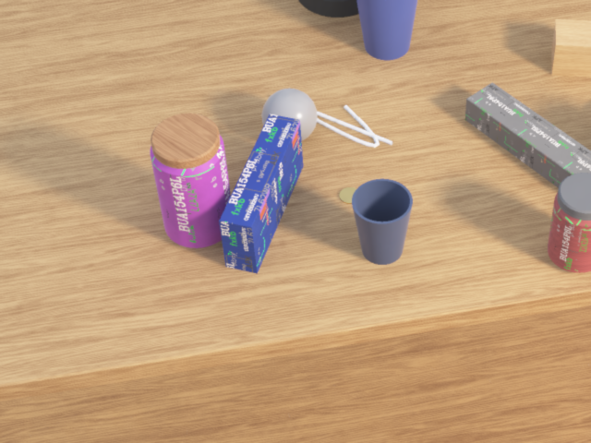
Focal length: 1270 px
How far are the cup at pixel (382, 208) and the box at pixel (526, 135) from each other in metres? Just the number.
0.21
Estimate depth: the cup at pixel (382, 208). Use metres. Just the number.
1.44
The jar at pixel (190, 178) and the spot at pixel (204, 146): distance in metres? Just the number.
0.04
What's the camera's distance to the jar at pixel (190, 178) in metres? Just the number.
1.38
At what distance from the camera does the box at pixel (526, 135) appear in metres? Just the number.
1.51
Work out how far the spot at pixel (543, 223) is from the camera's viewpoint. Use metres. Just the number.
1.47
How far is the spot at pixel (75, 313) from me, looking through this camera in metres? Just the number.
1.42
